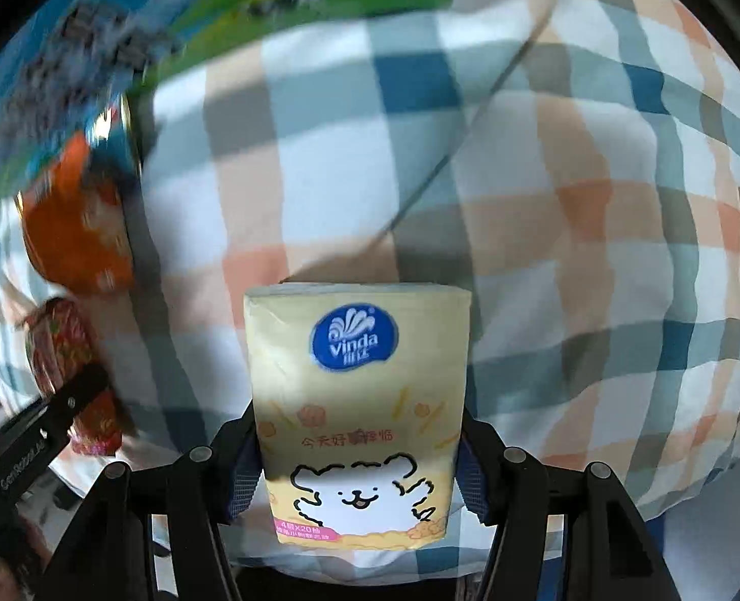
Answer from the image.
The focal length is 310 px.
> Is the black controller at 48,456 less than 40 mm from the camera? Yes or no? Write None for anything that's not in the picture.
None
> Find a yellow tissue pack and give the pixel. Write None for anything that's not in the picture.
359,414
